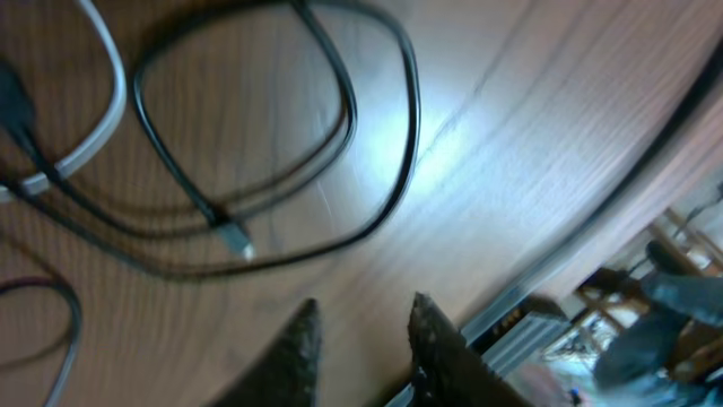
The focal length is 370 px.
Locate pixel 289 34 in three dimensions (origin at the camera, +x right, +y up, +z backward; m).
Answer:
(-0.027, 0.067, -0.147)

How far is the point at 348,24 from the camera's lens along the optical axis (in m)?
0.149

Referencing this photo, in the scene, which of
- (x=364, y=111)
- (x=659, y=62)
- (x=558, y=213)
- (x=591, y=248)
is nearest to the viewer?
(x=364, y=111)

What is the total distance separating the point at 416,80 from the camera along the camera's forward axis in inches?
6.70

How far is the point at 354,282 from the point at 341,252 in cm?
3.1

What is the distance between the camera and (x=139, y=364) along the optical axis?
248mm

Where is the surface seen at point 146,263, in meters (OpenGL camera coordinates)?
(-0.115, -0.034, -0.198)

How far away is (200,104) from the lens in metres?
0.155

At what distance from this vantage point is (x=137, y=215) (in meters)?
0.180

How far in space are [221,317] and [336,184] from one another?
0.398ft

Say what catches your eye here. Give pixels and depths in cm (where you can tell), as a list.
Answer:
- thin white cable (118, 96)
- thin black cables (351, 104)
- small silver plug (235, 237): 20.1 cm

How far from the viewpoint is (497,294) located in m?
0.295

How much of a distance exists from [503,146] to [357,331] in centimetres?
17.3

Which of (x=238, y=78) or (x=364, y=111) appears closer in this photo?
(x=238, y=78)

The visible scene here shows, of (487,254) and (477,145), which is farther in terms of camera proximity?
(487,254)

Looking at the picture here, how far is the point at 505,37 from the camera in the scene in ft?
0.550

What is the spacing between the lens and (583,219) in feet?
0.858

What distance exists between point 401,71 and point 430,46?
0.054 ft
